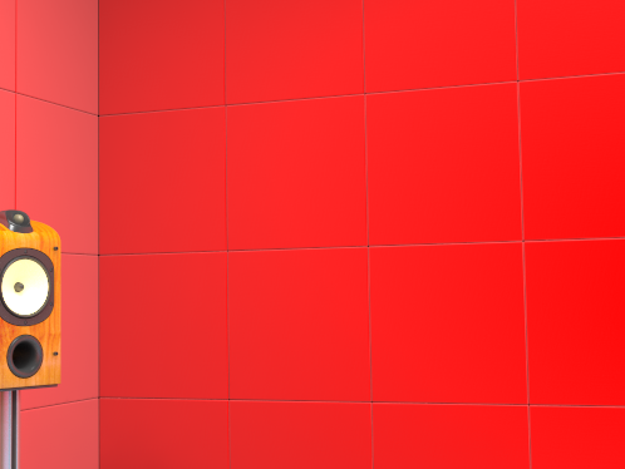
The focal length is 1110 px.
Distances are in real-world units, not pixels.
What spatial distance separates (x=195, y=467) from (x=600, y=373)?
4.54ft

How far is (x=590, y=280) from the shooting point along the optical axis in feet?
11.0

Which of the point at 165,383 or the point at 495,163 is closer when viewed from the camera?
the point at 495,163

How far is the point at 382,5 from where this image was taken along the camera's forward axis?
143 inches

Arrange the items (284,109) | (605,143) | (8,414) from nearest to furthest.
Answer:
(8,414), (605,143), (284,109)

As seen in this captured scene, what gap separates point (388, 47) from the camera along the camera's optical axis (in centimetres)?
361

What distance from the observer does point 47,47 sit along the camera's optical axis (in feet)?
12.1

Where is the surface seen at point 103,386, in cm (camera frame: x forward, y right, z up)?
(392, -73, -53)

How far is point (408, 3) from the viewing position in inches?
142

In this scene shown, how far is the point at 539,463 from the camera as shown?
3384 mm

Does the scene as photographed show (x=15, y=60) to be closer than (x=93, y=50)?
Yes

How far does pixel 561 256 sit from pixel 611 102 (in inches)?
19.3

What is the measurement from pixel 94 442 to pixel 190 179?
970 millimetres

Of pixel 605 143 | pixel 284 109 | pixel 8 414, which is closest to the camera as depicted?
pixel 8 414

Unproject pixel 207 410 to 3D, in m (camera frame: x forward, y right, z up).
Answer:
(3.77, -0.35, -0.59)

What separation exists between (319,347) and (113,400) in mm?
788

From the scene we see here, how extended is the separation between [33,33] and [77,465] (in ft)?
4.76

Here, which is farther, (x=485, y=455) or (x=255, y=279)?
(x=255, y=279)

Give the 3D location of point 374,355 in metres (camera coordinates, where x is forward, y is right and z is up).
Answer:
(3.58, 0.20, -0.39)

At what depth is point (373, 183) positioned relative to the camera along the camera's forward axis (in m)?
3.61

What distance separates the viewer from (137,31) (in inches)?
155

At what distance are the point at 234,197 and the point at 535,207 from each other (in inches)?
40.0

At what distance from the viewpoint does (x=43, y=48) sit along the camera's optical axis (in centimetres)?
366
